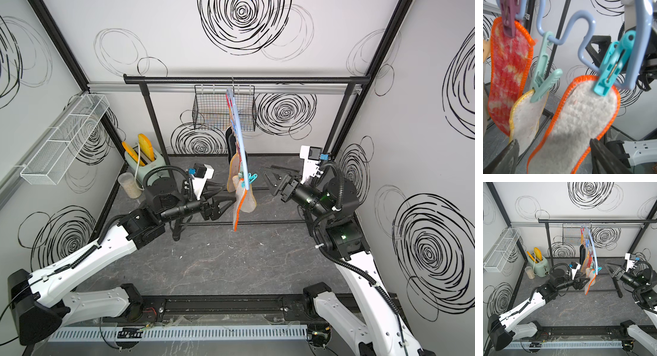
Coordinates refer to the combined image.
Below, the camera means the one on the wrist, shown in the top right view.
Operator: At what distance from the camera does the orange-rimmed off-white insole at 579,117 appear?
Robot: I'd estimate 11 centimetres.
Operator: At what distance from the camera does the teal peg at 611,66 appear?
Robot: I'd estimate 10 centimetres.
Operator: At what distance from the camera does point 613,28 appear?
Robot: I'd estimate 54 centimetres.
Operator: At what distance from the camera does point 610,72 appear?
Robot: I'd estimate 10 centimetres.
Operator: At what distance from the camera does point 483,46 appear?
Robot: I'd estimate 11 centimetres.
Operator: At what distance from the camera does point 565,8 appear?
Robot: I'd estimate 33 centimetres.
